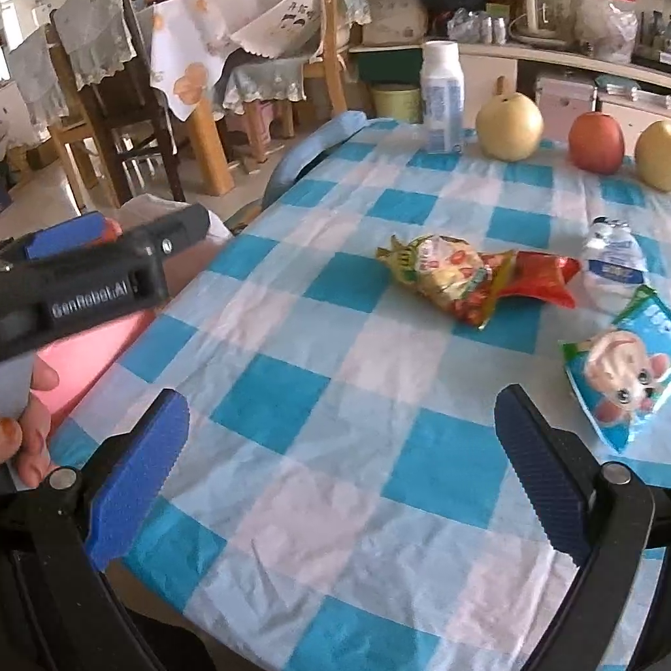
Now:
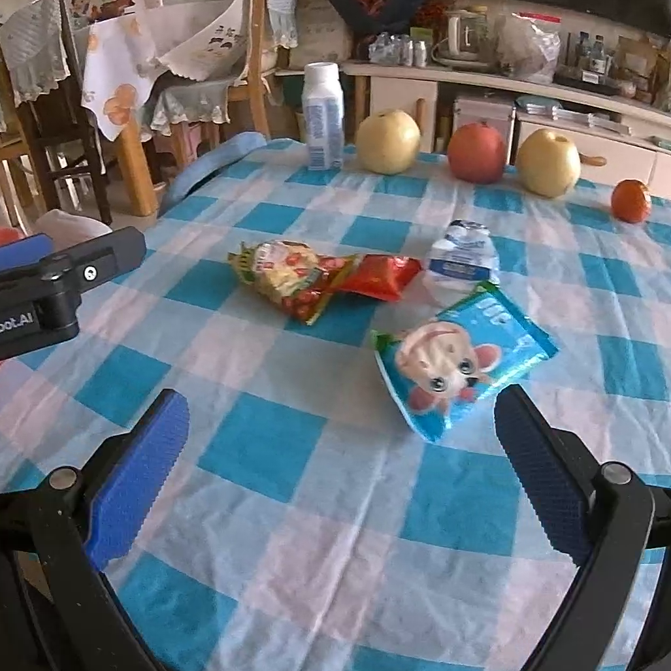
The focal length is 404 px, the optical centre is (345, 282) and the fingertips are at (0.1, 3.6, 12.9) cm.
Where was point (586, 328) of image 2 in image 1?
out of view
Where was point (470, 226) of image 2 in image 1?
[614, 224]
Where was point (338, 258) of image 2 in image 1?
[495, 255]
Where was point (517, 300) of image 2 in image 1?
[670, 305]
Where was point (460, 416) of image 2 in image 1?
[640, 427]
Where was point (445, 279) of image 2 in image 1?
[606, 282]
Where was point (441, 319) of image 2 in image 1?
[619, 328]
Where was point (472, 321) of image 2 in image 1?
[644, 330]
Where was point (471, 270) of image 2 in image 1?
[627, 272]
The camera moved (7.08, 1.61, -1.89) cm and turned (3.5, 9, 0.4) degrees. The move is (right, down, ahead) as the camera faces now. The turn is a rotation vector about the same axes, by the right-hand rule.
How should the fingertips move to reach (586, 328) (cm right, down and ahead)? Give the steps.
Same point in image 1: out of view, so can't triangulate
Depth ≈ 25.8 cm
Right of the camera ≈ 17.8 cm
Down from the camera ≈ 3.4 cm
Offset = (right, down, depth) − fingertips = (17.8, 3.4, 25.8) − (0.1, 3.6, 12.9) = (17.7, -0.2, 12.9) cm
Would closing now pinch that exact spot? no
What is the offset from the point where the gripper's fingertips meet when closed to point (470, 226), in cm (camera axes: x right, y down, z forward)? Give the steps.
Same point in image 1: (614, 224)
Lens distortion: too large to triangulate
Depth ≈ 33.1 cm
Right of the camera ≈ 10.6 cm
Down from the camera ≈ -4.8 cm
Offset = (right, down, depth) − fingertips = (10.6, -4.8, 33.1) − (0.1, 3.6, 12.9) = (10.5, -8.4, 20.2) cm
Would closing now pinch that exact spot? no
